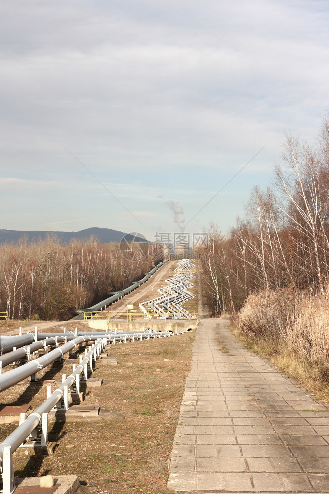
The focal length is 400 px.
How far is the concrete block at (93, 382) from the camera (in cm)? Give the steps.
Edge pixels: (86, 382), (102, 382)
Physical size ≈ 38.4 cm
Size in pixels = 102 - 86 = 16 px
Depth = focal length * physical size / size in pixels = 400 * 38.4 / 16 = 960.0 cm
